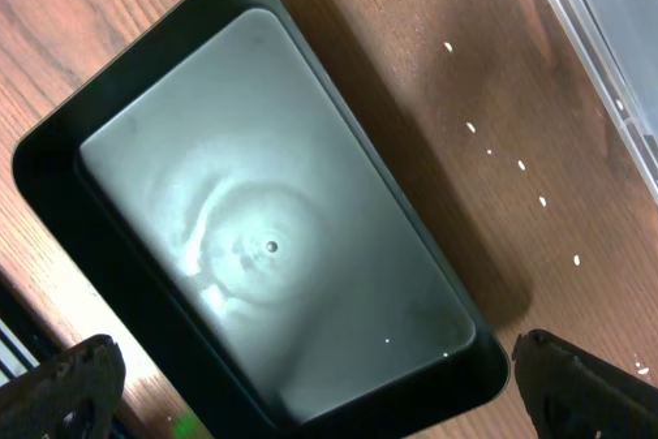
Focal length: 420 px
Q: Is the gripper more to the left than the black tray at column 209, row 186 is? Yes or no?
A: no
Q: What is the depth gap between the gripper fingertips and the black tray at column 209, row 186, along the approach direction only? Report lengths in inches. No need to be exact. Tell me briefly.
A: 7 inches from the fingertips.
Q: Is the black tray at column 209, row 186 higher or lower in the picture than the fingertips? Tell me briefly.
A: In the picture, the black tray at column 209, row 186 appears higher than the fingertips.
